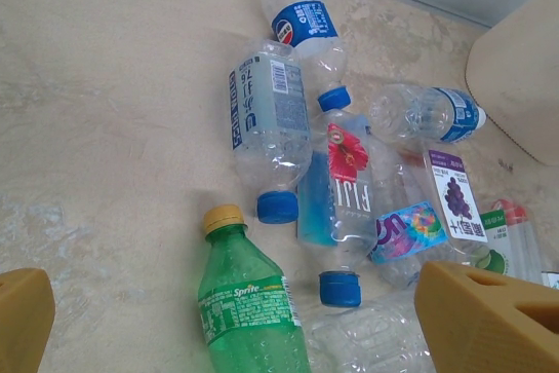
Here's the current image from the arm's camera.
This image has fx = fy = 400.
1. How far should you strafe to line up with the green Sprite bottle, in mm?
Right by 11 mm.
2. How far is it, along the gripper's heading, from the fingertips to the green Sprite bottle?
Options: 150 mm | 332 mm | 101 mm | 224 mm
101 mm
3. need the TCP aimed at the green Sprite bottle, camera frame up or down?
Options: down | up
down
